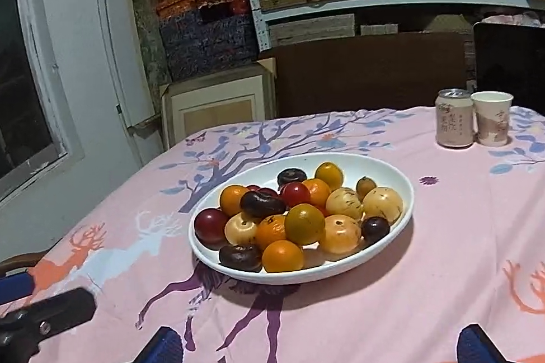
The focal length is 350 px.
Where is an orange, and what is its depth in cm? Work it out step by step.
Position in the image: (283, 256)
Endpoints: (262, 256), (304, 256)
Apparent span = 304 - 262 = 42 px
True span ≈ 3.7 cm
Depth = focal length · true span / apparent span = 350 · 3.7 / 42 = 30.8 cm
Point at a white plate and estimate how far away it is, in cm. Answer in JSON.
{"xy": [264, 173], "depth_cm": 48.0}
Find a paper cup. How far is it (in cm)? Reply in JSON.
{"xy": [491, 104], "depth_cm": 47.8}
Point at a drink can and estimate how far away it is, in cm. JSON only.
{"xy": [454, 107], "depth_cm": 49.5}
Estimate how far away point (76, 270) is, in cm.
39.5
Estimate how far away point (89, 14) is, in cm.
107.8
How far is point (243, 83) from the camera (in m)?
1.438
